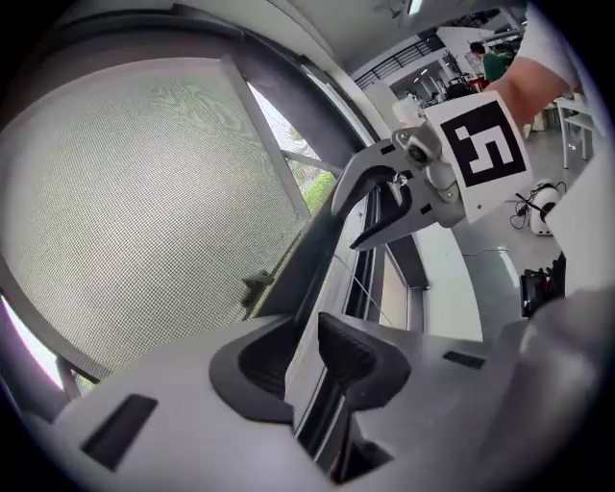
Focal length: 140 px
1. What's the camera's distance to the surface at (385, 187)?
45.7 centimetres
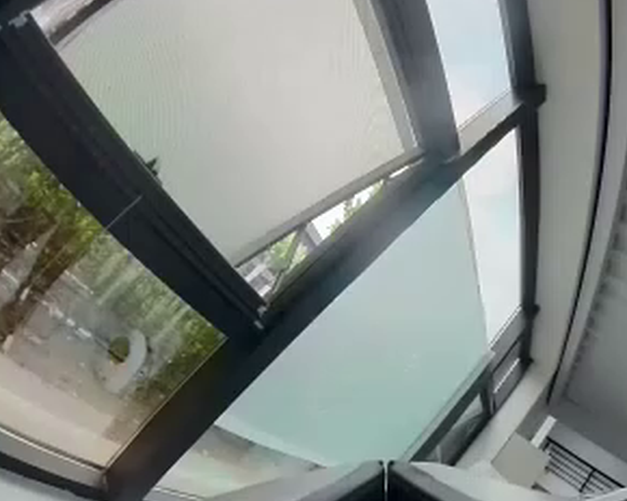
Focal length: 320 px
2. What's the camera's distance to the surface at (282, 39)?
82.7 centimetres
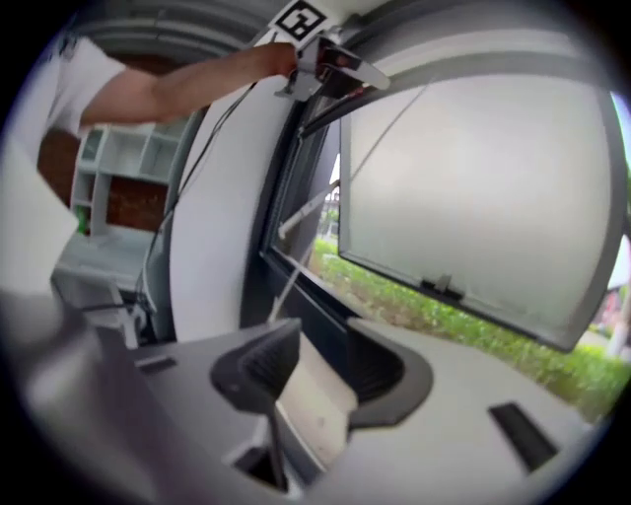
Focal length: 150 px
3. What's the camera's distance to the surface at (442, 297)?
30.5 centimetres
